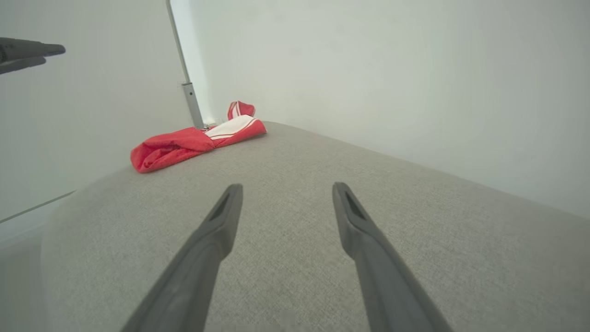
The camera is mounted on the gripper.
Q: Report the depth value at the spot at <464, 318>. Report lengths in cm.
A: Around 16.4 cm.
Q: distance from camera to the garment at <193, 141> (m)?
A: Around 0.434 m.
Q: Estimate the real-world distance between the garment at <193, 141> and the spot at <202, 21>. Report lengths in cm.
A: Around 74.5 cm.
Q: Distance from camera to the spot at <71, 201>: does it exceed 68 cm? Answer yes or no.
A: No.
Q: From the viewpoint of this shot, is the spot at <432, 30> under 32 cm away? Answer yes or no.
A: No.
